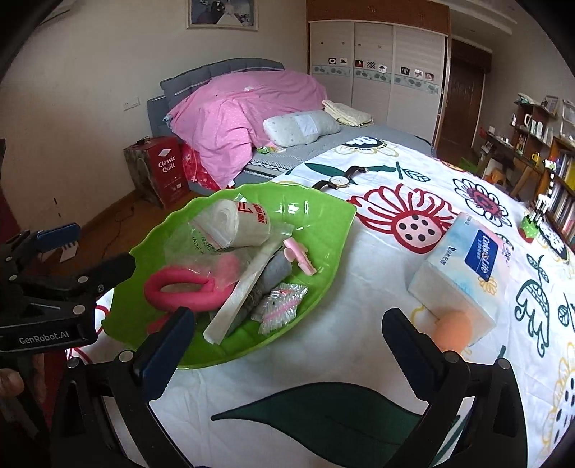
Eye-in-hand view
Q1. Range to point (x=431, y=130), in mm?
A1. approx. 2533 mm

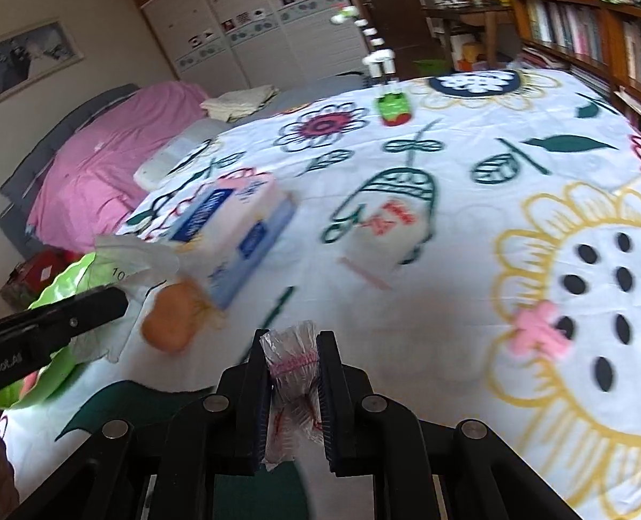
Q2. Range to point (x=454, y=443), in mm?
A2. approx. 69 mm

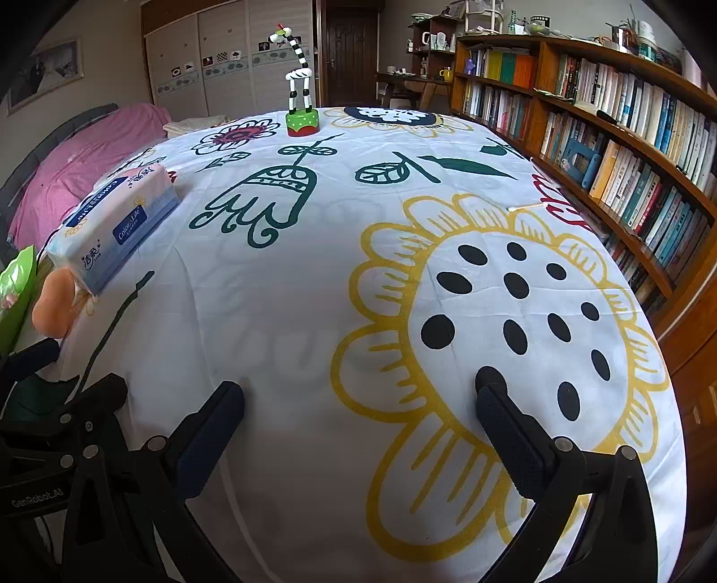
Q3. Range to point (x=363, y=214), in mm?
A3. approx. 190 mm

